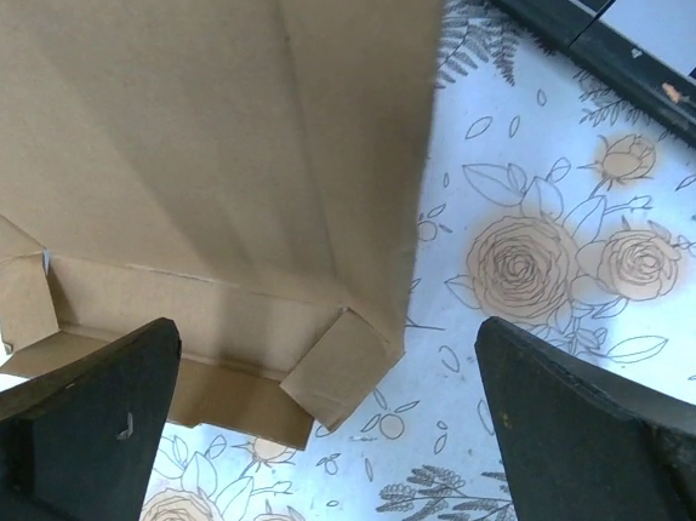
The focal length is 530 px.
Q: What lateral offset do the fingertips have to make up to be aligned with the chessboard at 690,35?
A. right 12.3 cm
B. left 12.3 cm
A: A. right 12.3 cm
Q: The box at 119,143 left of the gripper?
A. No
B. Yes
A: B. Yes
Q: How far is the box at 119,143 in front of your fingers, counting only the direction they point?
A. 7.0 cm
B. 4.2 cm
C. 2.6 cm
A: C. 2.6 cm
